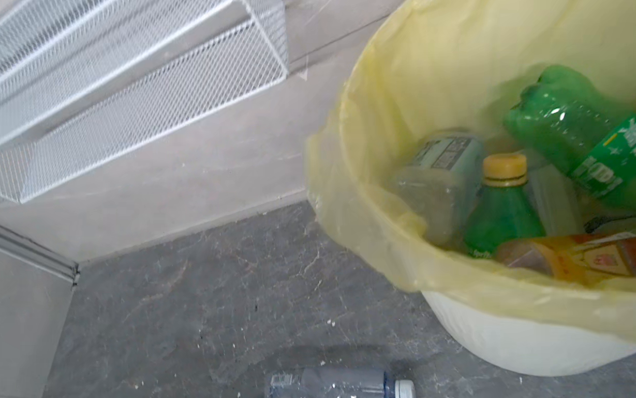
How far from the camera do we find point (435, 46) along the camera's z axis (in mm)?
330

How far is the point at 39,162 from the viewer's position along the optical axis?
462 mm

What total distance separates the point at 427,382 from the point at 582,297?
314 mm

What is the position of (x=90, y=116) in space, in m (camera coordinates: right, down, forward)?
(-0.319, -0.107, 0.459)

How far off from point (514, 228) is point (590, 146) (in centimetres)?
8.0

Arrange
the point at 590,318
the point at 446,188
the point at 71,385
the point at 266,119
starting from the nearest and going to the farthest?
the point at 590,318, the point at 446,188, the point at 266,119, the point at 71,385

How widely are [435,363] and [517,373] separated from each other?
0.082 m

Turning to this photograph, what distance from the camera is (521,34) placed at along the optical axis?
0.334 m

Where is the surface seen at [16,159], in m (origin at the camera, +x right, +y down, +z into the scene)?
(-0.435, -0.053, 0.460)

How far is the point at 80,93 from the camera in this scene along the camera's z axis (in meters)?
0.312

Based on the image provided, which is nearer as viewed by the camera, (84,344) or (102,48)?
(102,48)

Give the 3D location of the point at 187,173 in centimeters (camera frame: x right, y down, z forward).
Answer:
(-23.6, -4.2, 60.0)

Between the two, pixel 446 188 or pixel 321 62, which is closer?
pixel 446 188

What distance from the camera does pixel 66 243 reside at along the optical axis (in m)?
0.751

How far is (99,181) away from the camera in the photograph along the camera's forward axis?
0.601 metres

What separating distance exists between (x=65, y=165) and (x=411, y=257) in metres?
0.452

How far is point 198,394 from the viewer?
1.678 feet

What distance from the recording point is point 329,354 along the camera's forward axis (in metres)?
0.473

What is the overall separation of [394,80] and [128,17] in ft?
0.860

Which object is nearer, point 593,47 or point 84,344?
point 593,47

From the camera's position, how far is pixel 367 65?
0.288 metres

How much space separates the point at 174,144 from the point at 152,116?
0.165m

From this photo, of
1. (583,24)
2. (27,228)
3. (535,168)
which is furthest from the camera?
(27,228)
